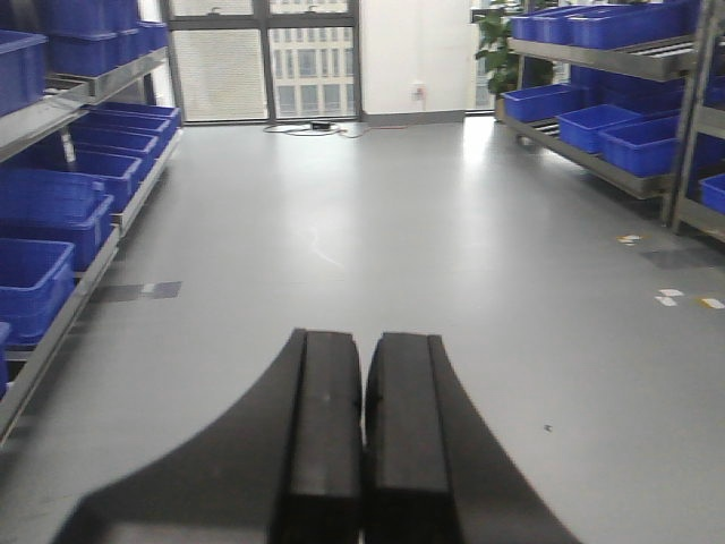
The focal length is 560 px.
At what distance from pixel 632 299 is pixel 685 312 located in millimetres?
158

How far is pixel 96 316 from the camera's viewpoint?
1.945 meters

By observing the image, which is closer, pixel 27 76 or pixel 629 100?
pixel 27 76

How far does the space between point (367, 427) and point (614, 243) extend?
2524mm

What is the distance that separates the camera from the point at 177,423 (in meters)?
1.425

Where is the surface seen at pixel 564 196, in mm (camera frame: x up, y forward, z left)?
(267, 2982, -1106)

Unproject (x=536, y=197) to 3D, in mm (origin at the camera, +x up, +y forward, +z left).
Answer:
(261, 2981, -958)

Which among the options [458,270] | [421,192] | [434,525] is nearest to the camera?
[434,525]

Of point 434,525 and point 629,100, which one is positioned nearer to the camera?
point 434,525

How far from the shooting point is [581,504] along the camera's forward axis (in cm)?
116.9

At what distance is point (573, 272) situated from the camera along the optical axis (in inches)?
84.26

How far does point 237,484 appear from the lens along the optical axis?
7.2cm

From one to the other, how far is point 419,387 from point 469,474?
0.021 m

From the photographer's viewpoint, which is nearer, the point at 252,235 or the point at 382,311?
the point at 382,311

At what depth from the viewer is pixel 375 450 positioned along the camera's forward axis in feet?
0.281

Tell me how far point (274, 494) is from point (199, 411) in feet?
4.933

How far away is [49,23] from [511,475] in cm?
238.7

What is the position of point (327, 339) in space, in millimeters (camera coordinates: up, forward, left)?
(-19, 115, 5)

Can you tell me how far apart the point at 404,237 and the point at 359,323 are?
785 mm

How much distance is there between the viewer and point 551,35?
338.1cm

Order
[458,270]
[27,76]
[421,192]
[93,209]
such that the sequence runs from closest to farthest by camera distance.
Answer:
[27,76], [93,209], [458,270], [421,192]

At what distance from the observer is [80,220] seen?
1774 mm

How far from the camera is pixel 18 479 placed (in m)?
1.266
